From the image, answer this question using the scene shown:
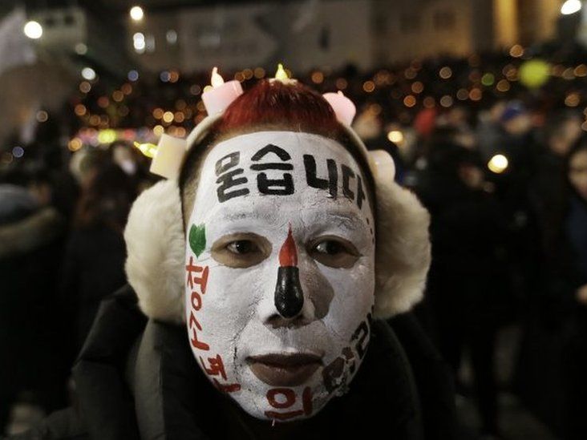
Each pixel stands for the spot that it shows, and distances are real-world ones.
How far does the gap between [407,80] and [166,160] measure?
1036cm

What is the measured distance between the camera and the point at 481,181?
156 inches

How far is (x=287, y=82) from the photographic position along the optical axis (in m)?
1.47

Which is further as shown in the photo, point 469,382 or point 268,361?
point 469,382

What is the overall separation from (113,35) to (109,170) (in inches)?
649

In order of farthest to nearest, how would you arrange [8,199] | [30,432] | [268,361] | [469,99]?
1. [469,99]
2. [8,199]
3. [30,432]
4. [268,361]

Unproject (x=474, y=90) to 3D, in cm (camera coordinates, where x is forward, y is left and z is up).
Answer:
(1074, -283, 204)

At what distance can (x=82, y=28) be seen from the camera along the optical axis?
1296 centimetres

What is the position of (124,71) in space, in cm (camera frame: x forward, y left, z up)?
(1945, 491, 432)

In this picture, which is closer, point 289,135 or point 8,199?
point 289,135

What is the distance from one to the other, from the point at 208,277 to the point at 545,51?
11.5 metres

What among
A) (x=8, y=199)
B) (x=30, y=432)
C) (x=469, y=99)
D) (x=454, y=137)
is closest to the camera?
(x=30, y=432)

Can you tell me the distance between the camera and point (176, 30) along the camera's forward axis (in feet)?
37.7

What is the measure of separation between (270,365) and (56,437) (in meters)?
0.59

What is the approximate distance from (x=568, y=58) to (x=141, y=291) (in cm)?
1039

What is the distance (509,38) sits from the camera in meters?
21.5

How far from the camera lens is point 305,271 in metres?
1.27

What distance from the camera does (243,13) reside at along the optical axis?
6757mm

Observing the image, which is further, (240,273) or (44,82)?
(44,82)

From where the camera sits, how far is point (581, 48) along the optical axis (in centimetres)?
1030

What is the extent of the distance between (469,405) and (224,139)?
12.4 ft

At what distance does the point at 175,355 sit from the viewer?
1.39 meters

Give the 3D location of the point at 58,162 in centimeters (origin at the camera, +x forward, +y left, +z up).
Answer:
(689, 244, 60)
